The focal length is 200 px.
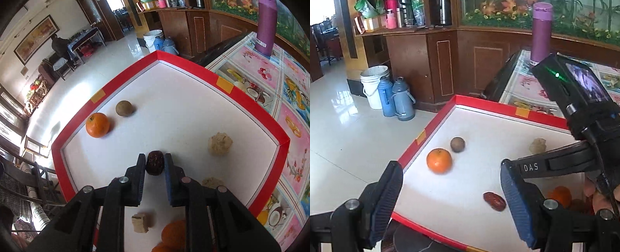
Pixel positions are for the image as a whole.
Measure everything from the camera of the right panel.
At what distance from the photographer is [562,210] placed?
0.074 m

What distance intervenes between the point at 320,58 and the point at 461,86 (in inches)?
143.84

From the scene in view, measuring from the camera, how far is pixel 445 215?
220 mm

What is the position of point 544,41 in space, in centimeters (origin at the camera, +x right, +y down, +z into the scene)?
(23.9, -24.3, 52.4)

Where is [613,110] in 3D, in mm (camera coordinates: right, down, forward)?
(144, -12, 155)

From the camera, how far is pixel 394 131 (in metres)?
1.587

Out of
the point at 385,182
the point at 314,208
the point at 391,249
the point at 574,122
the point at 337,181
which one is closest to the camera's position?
the point at 385,182

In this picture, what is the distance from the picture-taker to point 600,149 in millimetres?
111

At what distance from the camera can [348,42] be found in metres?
1.768

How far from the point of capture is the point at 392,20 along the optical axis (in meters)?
1.514

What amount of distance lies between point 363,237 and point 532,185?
8.0 cm

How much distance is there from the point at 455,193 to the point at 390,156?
1222 millimetres

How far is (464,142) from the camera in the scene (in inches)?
11.86

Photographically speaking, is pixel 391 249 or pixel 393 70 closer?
pixel 391 249

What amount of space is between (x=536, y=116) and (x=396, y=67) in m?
1.570

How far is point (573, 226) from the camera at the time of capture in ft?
0.225

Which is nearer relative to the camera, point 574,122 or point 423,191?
point 574,122

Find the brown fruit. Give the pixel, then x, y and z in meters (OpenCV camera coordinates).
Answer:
(457, 145), at (-0.011, 0.028, 0.294)

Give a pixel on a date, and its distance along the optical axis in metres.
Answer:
(494,201), 0.224 metres
